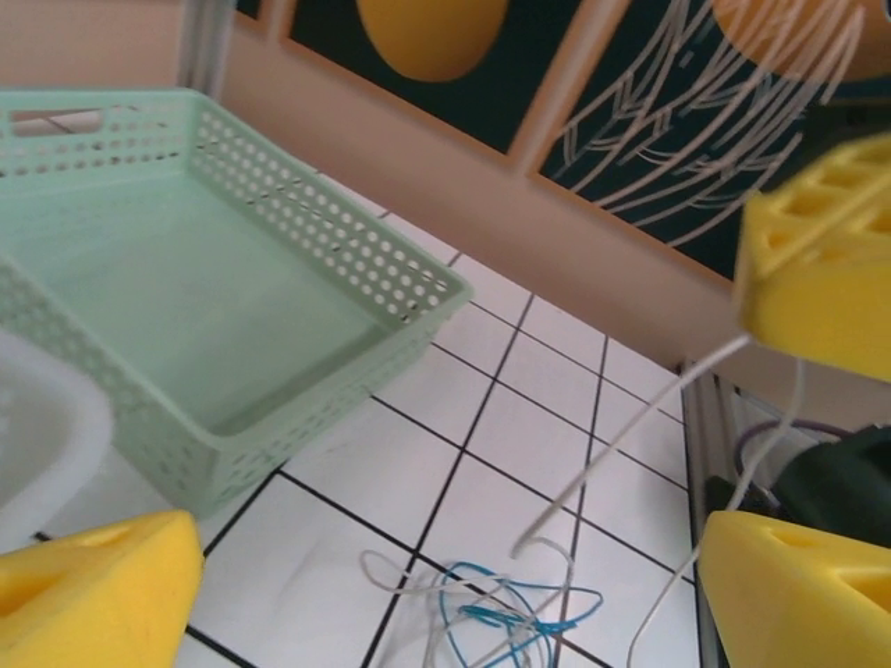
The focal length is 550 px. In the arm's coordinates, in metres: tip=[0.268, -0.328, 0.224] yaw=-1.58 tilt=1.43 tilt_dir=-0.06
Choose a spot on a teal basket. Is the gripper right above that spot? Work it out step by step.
Teal basket: pixel (181, 260)
Spot straight below the gripper: below the image
Offset right in the image: about -0.153 m
Offset up in the image: about 0.341 m
Image right, in the arm's axes = (cos(yaw), sin(yaw)) = (cos(-1.58), sin(-1.58)) = (-0.009, -1.000)
Image up, in the arm's axes = (-sin(yaw), cos(yaw)) = (1.000, -0.009)
Move = offset right * image right + offset up * image up = -0.153 * (-0.009, -1.000) + 0.341 * (1.000, -0.009) = (0.342, 0.150) m
New position = tip + move = (0.268, -0.328) + (0.342, 0.150) = (0.610, -0.178) m
Length of the move = sqrt(0.342^2 + 0.150^2) = 0.373 m
Lined up (within 0.02 m)? 0.373 >= 0.02, so no
